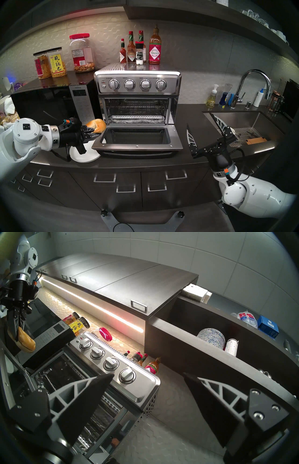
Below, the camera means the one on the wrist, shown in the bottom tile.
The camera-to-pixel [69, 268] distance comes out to 111 cm.
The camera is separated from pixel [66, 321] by 76 cm.
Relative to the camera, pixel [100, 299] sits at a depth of 77 cm.
